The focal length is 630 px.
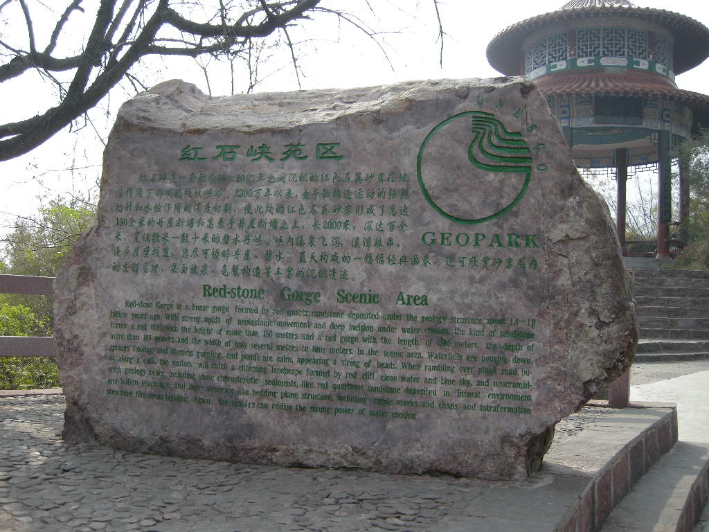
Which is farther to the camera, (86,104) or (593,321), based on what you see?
(86,104)

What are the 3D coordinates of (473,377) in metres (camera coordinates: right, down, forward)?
(0.52, 0.49, 2.76)

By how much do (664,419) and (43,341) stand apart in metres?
4.37

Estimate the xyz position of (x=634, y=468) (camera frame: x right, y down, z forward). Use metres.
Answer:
(1.48, 1.07, 3.34)

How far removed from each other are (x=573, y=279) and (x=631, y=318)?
0.92 ft

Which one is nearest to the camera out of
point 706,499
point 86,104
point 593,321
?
point 593,321

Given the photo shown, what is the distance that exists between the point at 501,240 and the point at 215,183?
145 centimetres

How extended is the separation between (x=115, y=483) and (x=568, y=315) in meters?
2.04

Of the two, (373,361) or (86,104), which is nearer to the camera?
(373,361)

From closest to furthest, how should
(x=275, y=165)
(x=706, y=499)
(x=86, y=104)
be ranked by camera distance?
(x=275, y=165), (x=706, y=499), (x=86, y=104)

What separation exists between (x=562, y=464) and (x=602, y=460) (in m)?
0.19

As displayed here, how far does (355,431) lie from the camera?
2.87 meters

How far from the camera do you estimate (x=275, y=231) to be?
3.10 metres

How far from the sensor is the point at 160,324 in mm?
3193

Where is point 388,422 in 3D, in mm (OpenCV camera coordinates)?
(154, 704, 2844)

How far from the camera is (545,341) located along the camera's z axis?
107 inches

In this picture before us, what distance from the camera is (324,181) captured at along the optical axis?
10.1 ft

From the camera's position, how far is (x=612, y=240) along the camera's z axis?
2725mm

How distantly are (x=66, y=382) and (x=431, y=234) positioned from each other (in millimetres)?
2009

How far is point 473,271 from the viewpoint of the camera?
2826 millimetres

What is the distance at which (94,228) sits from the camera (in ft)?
11.0

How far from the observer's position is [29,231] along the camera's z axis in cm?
1087

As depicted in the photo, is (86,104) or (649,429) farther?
(86,104)
